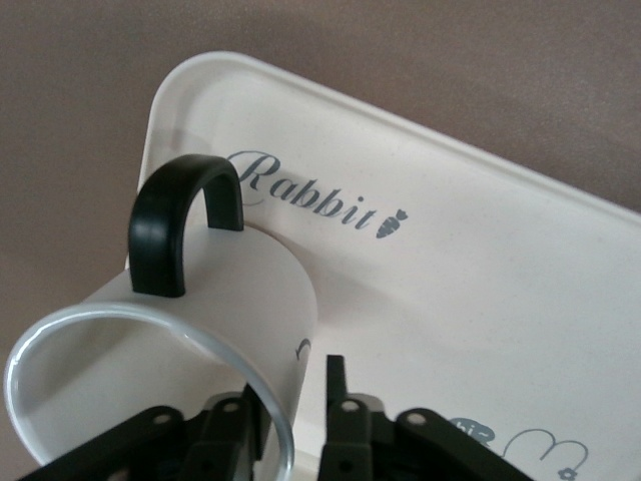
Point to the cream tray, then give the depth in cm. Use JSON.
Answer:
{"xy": [481, 282], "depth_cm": 18.0}

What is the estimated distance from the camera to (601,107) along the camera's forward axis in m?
0.149

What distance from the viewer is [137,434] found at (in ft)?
0.338

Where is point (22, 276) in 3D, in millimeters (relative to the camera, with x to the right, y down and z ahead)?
(-169, 18, 216)

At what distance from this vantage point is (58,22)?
0.534 ft

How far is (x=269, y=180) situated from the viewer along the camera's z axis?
0.569ft

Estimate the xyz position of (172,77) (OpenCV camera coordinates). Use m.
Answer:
(-0.061, -0.067, 0.155)

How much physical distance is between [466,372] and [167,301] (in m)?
0.155

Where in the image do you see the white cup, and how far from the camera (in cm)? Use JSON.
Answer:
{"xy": [200, 312], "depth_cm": 11.4}

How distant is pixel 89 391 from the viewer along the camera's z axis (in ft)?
0.480

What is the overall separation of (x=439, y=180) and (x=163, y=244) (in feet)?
0.369

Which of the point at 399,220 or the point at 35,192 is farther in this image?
the point at 35,192

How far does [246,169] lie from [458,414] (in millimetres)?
170

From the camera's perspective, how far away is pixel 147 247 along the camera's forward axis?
0.110 metres

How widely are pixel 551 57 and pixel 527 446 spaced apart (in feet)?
0.644

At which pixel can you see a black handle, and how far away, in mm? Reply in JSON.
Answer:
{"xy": [180, 225], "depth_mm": 111}

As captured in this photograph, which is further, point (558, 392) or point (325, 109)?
point (558, 392)

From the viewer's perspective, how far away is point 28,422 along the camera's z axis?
0.421ft

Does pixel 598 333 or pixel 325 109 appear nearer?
pixel 325 109

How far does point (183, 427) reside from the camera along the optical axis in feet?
0.367
